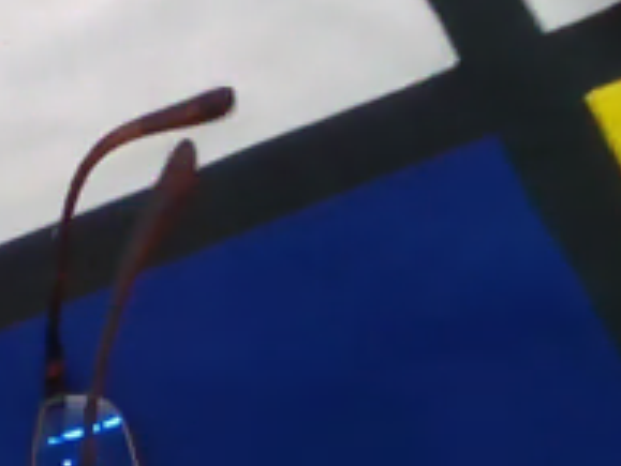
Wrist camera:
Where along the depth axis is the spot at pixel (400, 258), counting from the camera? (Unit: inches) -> 15.5 inches
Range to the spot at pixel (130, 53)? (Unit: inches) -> 16.0 inches
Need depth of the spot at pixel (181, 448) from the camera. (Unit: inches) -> 14.0 inches
